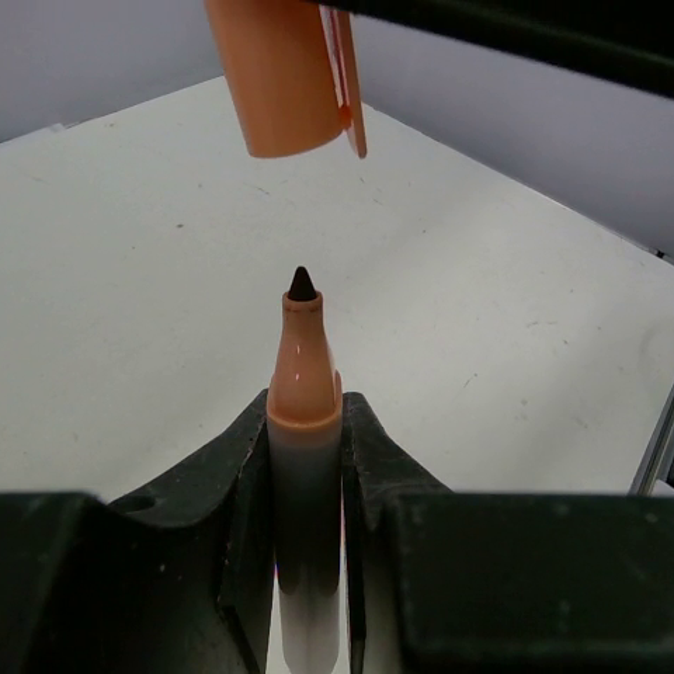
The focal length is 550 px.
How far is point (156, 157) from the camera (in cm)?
63.1
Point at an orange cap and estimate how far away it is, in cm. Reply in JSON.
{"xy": [277, 77], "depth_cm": 6.8}
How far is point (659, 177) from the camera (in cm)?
67.5
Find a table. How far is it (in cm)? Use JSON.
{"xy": [63, 281], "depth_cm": 49.0}
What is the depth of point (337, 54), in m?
0.070
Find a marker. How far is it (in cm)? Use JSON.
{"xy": [302, 358], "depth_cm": 9.7}
